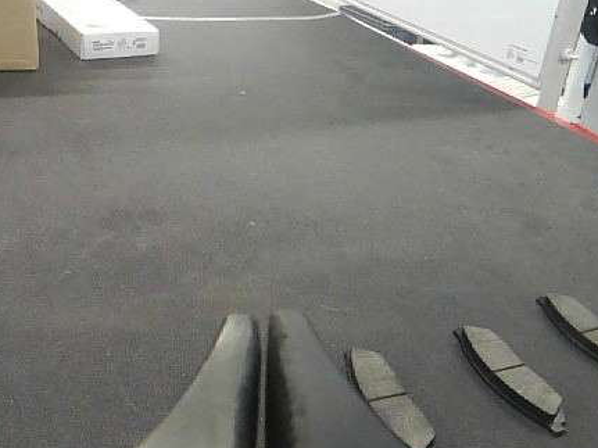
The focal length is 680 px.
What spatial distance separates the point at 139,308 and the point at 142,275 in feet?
0.162

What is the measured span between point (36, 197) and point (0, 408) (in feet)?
0.996

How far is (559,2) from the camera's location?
1.144 m

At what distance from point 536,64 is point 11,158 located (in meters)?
0.883

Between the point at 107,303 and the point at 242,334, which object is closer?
the point at 242,334

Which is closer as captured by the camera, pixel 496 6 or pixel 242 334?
pixel 242 334

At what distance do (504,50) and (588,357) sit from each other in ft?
2.684

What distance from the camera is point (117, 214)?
0.694 meters

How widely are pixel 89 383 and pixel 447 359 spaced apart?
10.88 inches

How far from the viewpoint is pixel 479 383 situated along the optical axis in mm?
541

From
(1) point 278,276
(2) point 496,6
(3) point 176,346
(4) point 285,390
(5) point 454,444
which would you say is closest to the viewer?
(4) point 285,390

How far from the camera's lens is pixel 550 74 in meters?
1.179

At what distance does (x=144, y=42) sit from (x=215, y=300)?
0.732 m

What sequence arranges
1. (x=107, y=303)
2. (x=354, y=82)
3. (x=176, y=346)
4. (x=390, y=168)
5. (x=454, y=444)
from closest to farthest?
1. (x=454, y=444)
2. (x=176, y=346)
3. (x=107, y=303)
4. (x=390, y=168)
5. (x=354, y=82)

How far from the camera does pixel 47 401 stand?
465 mm

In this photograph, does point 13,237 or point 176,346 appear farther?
point 13,237

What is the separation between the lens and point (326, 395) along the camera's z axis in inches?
3.71

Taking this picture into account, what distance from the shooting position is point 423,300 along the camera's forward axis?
2.063ft

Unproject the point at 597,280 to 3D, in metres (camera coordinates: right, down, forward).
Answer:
(0.292, 0.055, 0.697)

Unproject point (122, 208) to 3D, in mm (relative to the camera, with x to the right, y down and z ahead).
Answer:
(-184, -16, 707)

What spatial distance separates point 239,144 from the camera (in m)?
0.888

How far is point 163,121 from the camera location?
3.058 ft

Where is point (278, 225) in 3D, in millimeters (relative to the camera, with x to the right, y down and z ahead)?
(-22, 2, 716)
